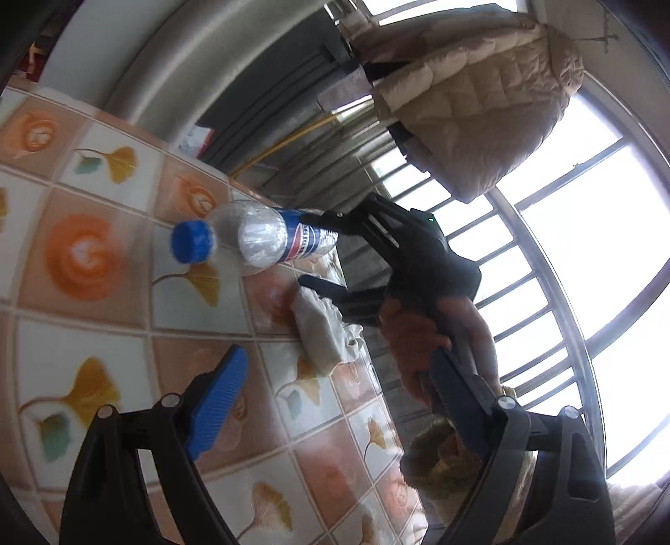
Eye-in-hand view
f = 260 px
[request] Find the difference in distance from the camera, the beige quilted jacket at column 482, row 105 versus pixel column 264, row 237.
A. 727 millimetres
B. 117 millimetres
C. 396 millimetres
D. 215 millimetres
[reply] C.
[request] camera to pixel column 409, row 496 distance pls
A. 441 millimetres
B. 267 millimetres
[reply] B.
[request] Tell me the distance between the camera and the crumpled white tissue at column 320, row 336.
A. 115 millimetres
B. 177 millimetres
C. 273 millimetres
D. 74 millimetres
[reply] C.
